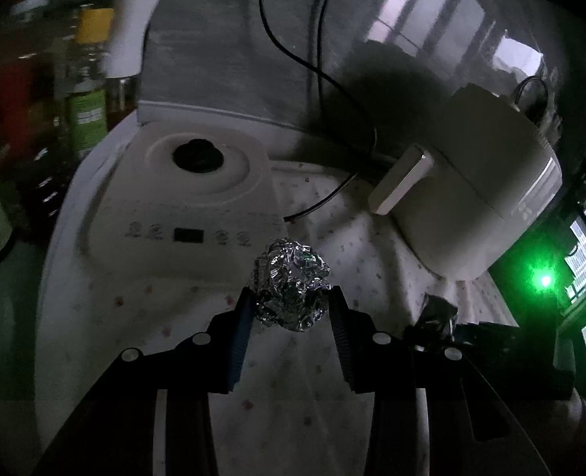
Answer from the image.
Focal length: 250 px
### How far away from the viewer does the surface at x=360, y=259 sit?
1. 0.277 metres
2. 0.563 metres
1. 0.277 metres

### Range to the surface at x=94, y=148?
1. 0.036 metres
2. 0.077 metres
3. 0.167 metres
3. 0.167 metres

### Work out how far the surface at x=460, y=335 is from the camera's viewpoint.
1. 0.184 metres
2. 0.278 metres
1. 0.184 metres

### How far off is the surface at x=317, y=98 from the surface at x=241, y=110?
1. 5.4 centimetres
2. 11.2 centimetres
2. 11.2 centimetres

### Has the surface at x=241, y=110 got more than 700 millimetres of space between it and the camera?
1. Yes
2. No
2. No

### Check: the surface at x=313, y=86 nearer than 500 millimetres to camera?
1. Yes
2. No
1. Yes

